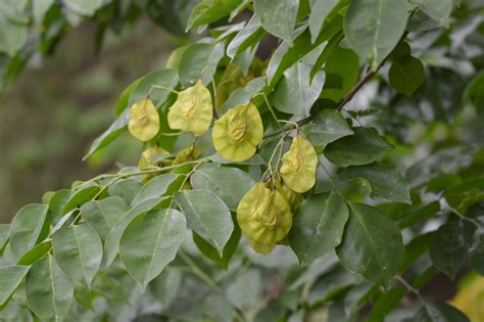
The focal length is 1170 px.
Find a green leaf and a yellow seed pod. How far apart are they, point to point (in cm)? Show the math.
Green leaf: at (151, 243), depth ≈ 82.9 cm
Yellow seed pod: at (263, 215), depth ≈ 85.3 cm
Gap across the image ≈ 8.2 cm
Depth gap = 85.3 − 82.9 = 2.4 cm
Straight-line distance = √(gap across the image² + depth gap²) = √(8.2² + 2.4²) = 8.5 cm
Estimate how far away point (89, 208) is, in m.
0.899
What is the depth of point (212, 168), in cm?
89.5
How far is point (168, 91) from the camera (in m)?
0.993
